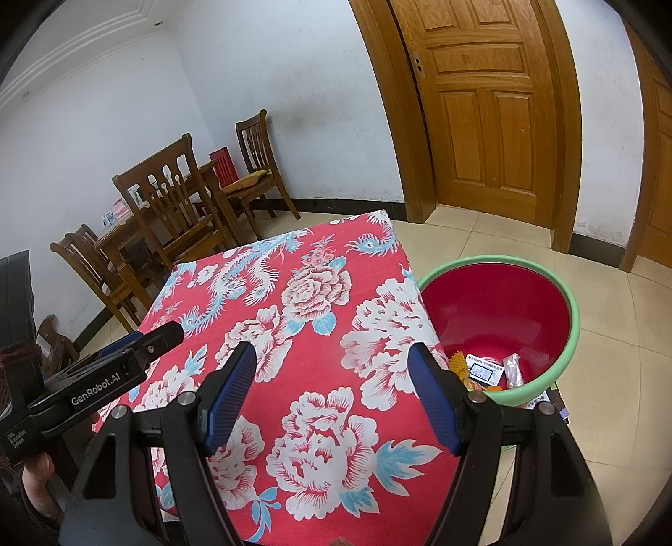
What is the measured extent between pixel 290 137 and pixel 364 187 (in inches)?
26.28

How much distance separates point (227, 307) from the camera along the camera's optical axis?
42.1 centimetres

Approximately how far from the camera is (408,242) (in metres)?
1.377

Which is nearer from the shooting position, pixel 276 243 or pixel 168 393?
pixel 168 393

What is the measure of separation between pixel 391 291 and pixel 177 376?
13.52 inches

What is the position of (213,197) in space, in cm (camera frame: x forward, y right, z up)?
(135.8, -71.4, 47.8)

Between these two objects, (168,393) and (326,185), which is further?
(326,185)

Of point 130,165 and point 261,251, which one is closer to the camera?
point 261,251

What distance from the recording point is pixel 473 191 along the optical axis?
4.427 feet

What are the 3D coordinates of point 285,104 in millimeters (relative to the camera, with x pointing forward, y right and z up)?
(1465, -335, 1199)

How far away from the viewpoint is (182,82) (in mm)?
1761

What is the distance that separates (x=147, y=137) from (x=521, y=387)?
2.962m

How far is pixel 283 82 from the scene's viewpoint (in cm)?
134.0

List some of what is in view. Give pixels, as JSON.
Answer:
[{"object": "tub", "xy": [573, 324]}]

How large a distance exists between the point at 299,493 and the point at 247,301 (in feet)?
1.022

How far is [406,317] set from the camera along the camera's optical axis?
0.981 feet

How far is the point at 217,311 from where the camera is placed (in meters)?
0.421

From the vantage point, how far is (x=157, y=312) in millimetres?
484
